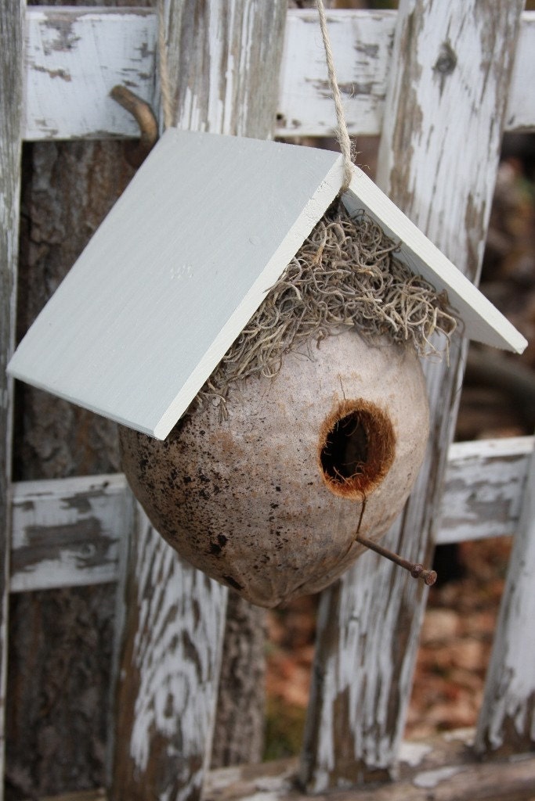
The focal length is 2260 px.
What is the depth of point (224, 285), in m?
1.140
